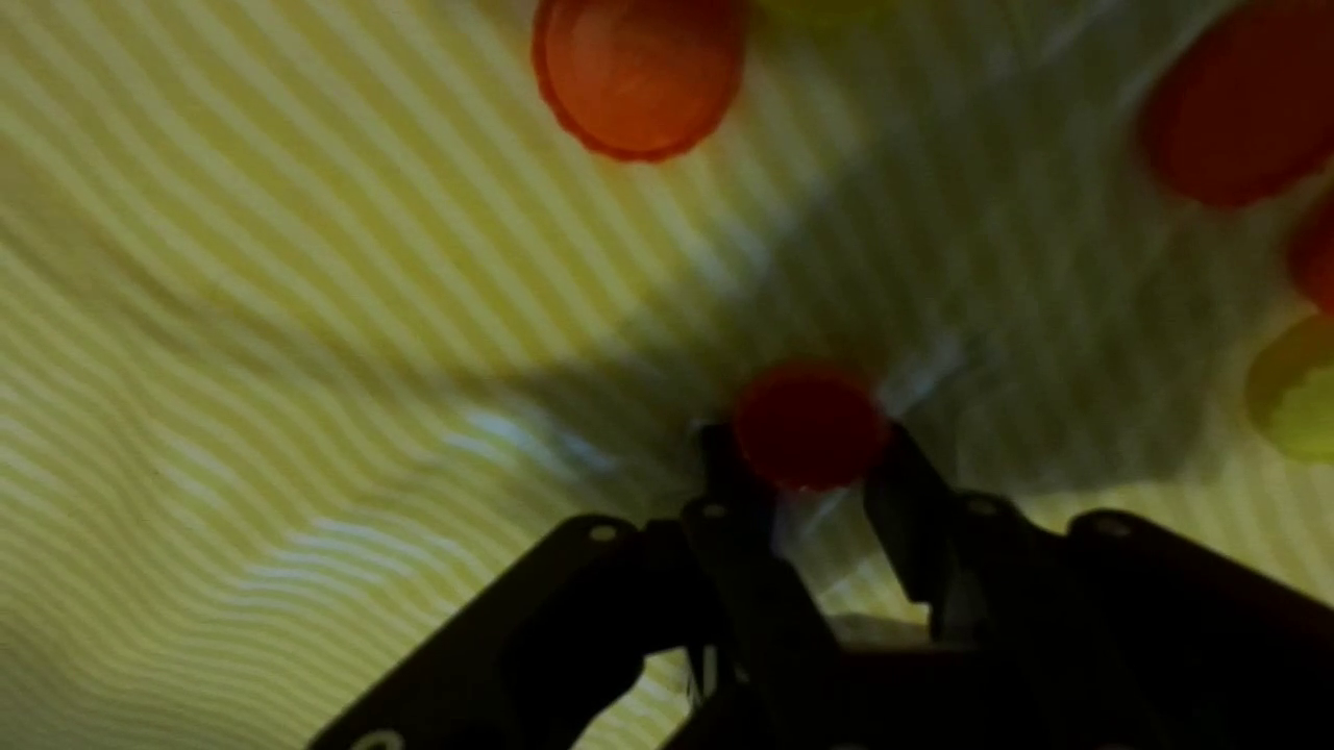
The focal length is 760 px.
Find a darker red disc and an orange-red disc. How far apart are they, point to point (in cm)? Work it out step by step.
Darker red disc: at (1240, 116), depth ≈ 11.6 cm
Orange-red disc: at (638, 77), depth ≈ 11.8 cm
Difference in the image plane ≈ 9.2 cm
Depth difference = 11.8 - 11.6 = 0.2 cm
Total distance = √(difference in the image plane² + depth difference²) = √(9.2² + 0.2²) = 9.2 cm
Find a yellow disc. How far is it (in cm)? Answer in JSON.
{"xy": [1295, 390], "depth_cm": 14.3}
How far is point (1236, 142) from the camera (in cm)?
11.9
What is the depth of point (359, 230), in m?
0.138
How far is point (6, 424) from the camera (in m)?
0.166
